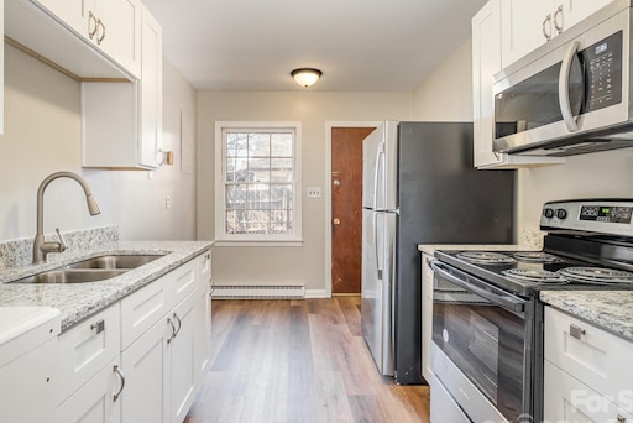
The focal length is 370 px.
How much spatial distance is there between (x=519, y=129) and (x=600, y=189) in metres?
0.51

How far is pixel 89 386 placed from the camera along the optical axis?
0.98 metres

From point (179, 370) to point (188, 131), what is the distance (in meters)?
2.87

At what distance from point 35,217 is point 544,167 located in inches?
104

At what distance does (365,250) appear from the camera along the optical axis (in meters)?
3.13

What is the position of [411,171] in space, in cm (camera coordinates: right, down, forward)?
(59, -26, 233)

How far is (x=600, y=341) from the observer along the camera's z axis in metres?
1.00

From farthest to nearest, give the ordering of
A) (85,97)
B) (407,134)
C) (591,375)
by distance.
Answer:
1. (407,134)
2. (85,97)
3. (591,375)

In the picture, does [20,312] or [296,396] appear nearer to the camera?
[20,312]

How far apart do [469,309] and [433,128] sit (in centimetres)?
120

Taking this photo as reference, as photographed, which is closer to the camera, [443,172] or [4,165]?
[4,165]

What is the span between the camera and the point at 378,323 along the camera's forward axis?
8.48 ft

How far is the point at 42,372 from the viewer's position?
0.72 m

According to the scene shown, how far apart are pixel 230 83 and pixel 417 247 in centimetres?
282

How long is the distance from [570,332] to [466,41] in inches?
101

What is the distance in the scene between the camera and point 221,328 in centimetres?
336

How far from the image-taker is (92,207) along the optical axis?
1576mm

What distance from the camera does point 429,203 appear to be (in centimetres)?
236

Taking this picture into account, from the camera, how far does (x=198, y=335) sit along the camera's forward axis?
2077mm

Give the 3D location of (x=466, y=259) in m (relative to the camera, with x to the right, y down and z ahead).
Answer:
(0.68, 0.21, 1.70)

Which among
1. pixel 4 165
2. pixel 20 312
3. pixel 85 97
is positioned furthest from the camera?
pixel 85 97

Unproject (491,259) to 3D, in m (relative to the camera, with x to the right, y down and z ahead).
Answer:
(0.80, 0.22, 1.72)

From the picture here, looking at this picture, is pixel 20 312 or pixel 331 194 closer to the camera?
pixel 20 312
